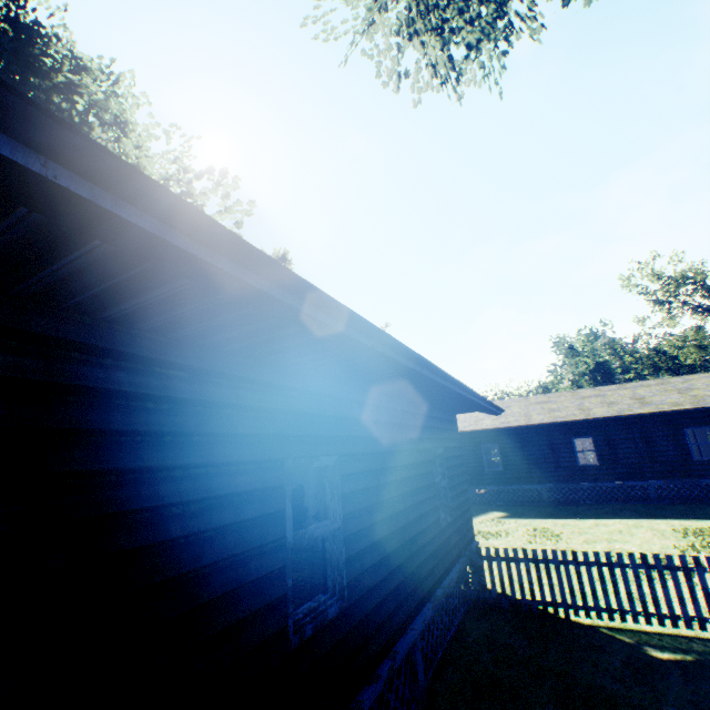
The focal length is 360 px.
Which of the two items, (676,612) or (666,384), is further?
(666,384)

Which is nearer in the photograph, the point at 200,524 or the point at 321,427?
the point at 200,524

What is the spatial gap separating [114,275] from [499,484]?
23.7 m

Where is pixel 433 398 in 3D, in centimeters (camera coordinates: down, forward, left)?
(86, 699, -154)

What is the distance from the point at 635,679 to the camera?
5.30 metres

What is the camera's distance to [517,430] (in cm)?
2170

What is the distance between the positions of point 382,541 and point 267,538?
2.40 metres

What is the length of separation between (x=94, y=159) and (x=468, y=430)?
22.8 metres

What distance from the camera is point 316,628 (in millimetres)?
3412

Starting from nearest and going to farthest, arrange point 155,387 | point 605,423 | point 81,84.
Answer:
point 155,387
point 81,84
point 605,423

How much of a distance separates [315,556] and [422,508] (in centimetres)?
464

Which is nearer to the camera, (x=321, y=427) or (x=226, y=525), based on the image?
(x=226, y=525)

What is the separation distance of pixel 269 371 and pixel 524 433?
21.6 meters

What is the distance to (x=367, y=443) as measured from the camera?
5.16m

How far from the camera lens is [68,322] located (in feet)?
6.79

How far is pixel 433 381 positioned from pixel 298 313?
2787 millimetres

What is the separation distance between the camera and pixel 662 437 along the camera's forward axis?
18.5m

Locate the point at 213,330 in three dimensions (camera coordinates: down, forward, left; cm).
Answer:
(-18, 257, 102)

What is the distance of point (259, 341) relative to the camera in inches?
113

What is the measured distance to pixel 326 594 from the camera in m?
6.91

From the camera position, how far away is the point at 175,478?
246 cm

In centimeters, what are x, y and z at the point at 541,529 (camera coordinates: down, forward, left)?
(720, 1463, -771)

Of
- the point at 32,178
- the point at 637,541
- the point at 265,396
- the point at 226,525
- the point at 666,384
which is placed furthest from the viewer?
the point at 666,384
